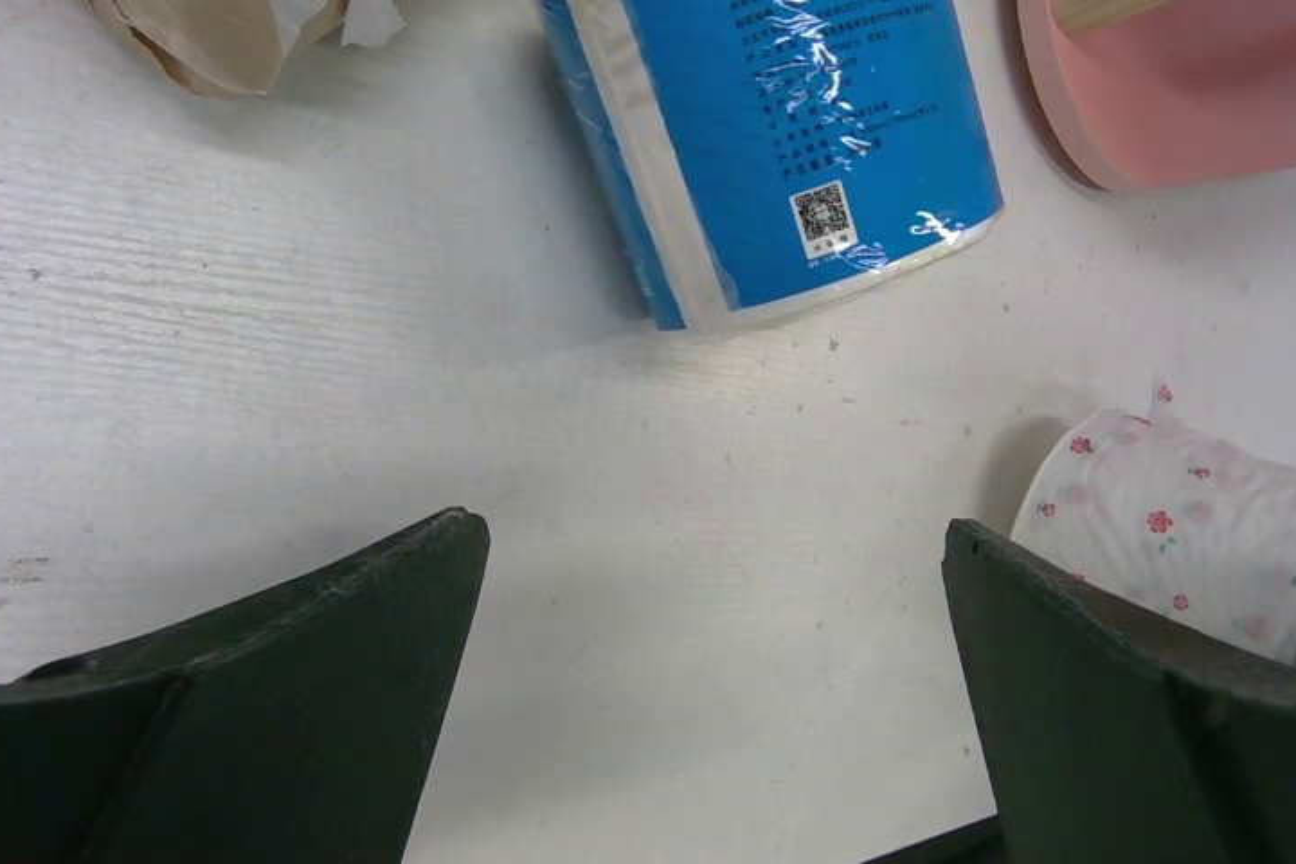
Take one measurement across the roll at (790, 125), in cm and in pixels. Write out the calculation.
Actual size ≈ 10.0 cm
Edge pixels: (601, 174), (971, 79)
Apparent size = sqrt((971 - 601)^2 + (174 - 79)^2) = 382 px
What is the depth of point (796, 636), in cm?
31.3
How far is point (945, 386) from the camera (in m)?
0.362
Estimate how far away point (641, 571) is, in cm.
27.0
